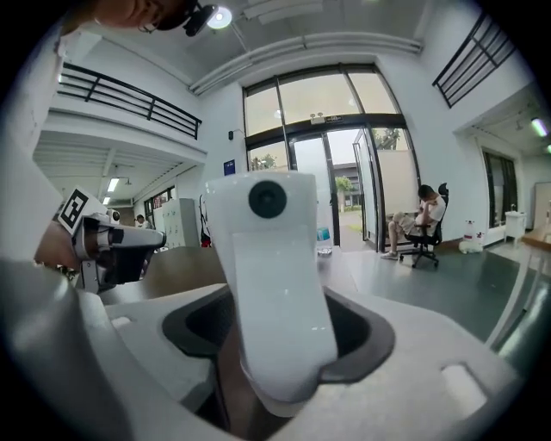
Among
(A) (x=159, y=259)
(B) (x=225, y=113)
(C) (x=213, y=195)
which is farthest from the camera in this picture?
(B) (x=225, y=113)

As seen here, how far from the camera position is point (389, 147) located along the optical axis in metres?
1.837

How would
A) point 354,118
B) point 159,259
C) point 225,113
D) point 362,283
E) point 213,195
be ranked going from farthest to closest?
point 225,113 > point 354,118 > point 362,283 > point 159,259 > point 213,195

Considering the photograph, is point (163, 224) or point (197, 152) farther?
point (163, 224)

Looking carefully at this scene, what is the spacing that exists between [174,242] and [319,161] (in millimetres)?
3818

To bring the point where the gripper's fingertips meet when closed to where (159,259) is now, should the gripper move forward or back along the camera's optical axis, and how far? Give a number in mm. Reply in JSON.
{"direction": "forward", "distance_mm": 483}

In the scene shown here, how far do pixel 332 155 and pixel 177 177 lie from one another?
3982mm

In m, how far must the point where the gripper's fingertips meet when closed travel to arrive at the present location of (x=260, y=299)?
0.050

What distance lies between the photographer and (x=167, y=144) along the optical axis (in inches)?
69.58

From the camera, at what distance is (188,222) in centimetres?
274.4

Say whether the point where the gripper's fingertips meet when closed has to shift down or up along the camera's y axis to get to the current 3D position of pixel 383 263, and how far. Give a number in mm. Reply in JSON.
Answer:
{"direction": "down", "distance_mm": 620}

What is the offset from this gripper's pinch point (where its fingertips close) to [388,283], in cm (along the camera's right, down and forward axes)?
(137.2, 70.8, 112.3)

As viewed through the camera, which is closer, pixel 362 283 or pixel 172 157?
pixel 362 283

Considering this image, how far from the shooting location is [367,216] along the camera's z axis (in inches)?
101.54

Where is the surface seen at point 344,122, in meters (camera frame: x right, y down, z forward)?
(1.266, -1.889, 1.957)

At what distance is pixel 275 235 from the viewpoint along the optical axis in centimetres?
6.3

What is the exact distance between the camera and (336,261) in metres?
0.438

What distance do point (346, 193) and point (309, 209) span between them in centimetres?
292.8

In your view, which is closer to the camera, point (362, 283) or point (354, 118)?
point (362, 283)

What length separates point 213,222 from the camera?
6.3cm

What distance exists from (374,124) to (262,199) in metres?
3.171

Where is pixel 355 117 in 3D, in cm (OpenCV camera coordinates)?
(149.1, -200.3, 187.0)

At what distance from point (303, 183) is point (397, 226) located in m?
2.341

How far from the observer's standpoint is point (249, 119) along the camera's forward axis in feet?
8.467

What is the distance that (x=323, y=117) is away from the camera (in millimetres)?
2048

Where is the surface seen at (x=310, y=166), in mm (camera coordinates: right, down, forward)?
(625, -1074, 2367)

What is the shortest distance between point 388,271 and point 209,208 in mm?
2267
